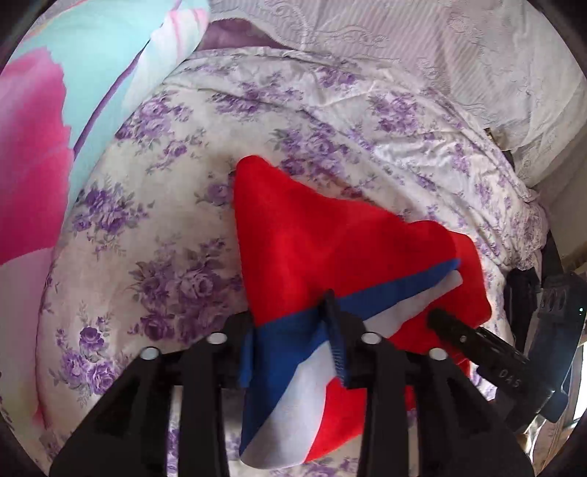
Query: Quick one: depth of the surface at (372, 161) in centimetres?
Result: 21.1
Query: distance camera the surface at (132, 290)
In centimetres, please.
Result: 10.7
Query: what is distance of the surface at (308, 339) to the camera
In centimetres, please.
Result: 10.5
Query: How much farther than the surface at (117, 234) is the surface at (234, 207) from the camera in centimetres?
Result: 4.4
Query: Looking at this photo, what's the depth of the surface at (114, 290) in centimetres?
Result: 10.1
Query: How far away does the surface at (284, 201) sit from the point where this was shot in centimetres?
Result: 14.4
Query: Estimate how far the surface at (132, 290) lies from the surface at (372, 161) in the physical scene. In centimetres, please.
Result: 23.3
